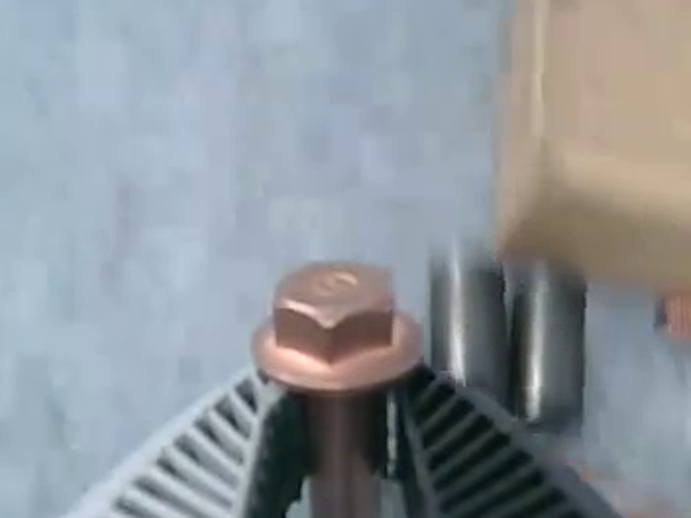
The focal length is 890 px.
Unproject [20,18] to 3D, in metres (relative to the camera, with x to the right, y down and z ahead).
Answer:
(-0.075, -0.055, 0.211)

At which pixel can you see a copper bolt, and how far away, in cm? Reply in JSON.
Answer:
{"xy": [330, 350], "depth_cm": 11.0}

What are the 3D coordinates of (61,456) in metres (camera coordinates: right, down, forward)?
(-0.054, 0.038, 0.174)

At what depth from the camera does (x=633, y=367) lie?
0.701ft

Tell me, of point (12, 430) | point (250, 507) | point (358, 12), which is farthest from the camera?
point (358, 12)

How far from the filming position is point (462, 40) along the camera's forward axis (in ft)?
0.81

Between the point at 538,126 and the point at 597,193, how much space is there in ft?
0.07

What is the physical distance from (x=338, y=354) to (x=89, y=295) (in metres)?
0.09

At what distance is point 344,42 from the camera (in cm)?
23.4

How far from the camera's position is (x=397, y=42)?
0.24 metres

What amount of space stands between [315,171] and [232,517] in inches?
5.10

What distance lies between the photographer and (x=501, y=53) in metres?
0.25

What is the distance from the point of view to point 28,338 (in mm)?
183

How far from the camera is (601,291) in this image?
22.0 cm

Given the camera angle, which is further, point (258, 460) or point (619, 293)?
point (619, 293)

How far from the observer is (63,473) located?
0.17m

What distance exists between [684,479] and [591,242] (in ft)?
0.20

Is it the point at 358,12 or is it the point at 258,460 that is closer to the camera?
the point at 258,460
